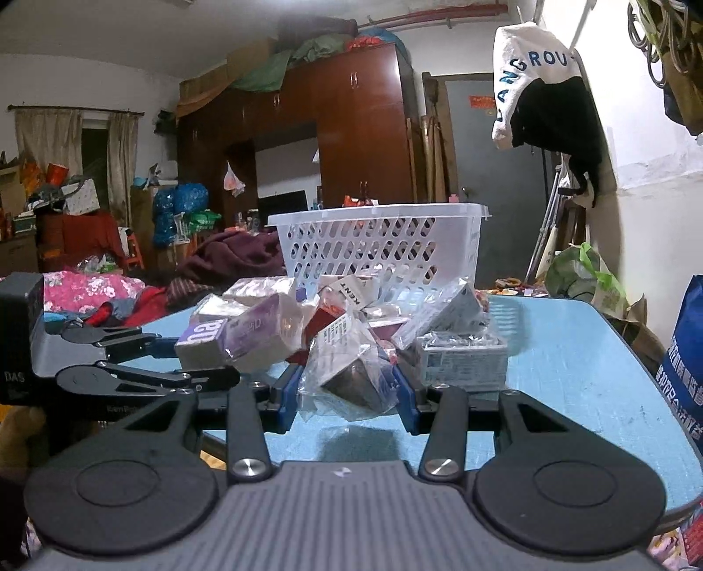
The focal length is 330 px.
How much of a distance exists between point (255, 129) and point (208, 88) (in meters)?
0.963

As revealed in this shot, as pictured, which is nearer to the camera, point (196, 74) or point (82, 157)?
point (82, 157)

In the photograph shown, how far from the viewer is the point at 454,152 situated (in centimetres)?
250.6

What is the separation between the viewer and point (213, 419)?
85mm

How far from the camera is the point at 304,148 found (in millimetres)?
3227

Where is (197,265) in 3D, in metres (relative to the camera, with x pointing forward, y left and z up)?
(1.168, 0.582, 0.105)

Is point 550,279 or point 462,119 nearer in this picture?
point 550,279

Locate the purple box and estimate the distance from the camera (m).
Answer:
[202,343], 0.229 m

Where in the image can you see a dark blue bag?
(690, 365)

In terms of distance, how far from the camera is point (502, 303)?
409 millimetres

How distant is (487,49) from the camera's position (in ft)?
7.419

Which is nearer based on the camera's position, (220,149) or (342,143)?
(342,143)

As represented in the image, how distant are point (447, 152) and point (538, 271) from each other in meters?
1.480

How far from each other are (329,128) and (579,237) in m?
2.132

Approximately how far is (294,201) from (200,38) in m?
2.337

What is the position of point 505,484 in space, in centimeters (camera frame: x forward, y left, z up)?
(4.8, -2.9, -3.5)

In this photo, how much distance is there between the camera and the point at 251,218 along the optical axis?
3.424 metres

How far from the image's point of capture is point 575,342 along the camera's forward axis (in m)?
0.268

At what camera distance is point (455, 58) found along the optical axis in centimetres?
242.6
